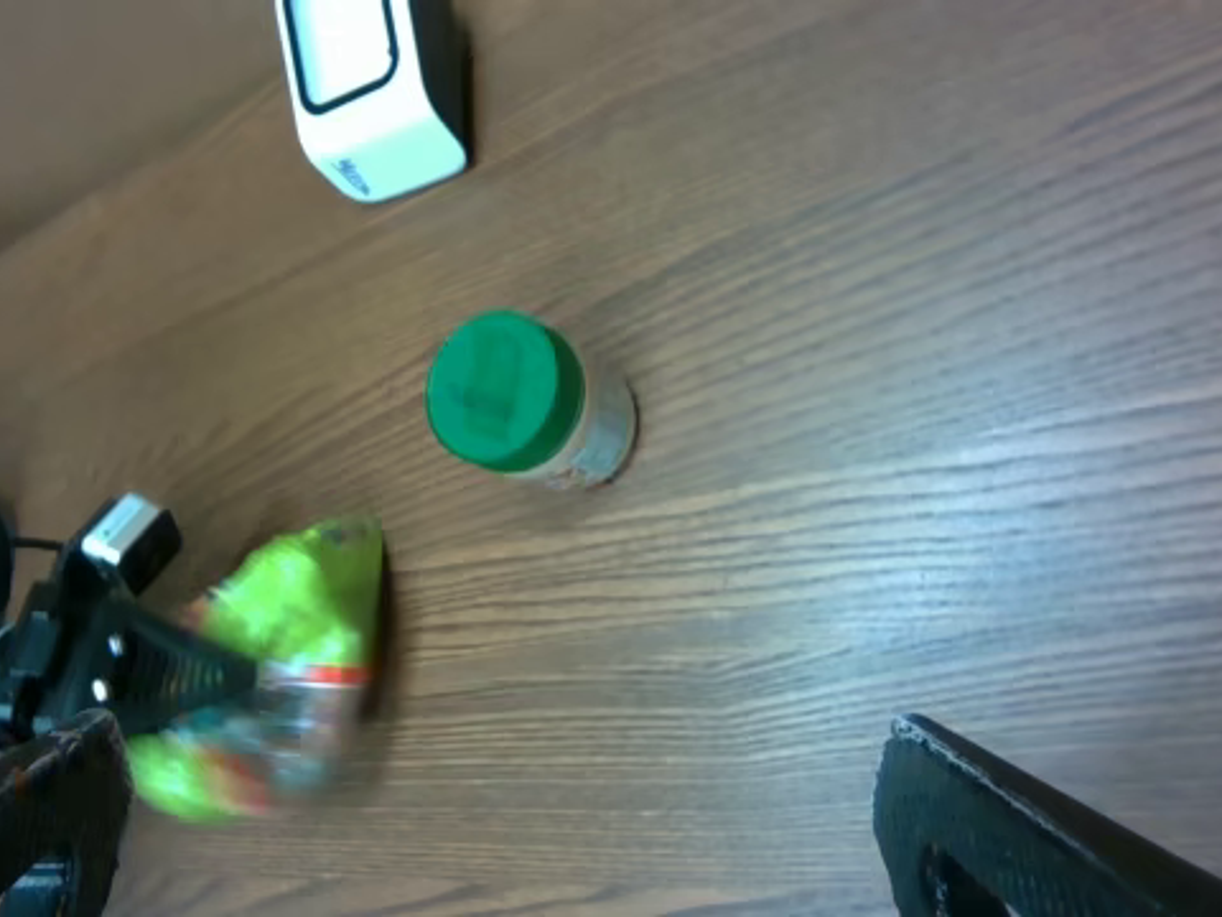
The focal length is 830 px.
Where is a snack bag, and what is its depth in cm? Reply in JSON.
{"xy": [240, 755], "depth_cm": 39.5}
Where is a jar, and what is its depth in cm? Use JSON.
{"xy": [530, 406], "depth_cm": 33.2}
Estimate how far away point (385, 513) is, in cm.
47.0
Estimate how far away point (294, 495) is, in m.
0.51
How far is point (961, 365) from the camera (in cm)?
32.7
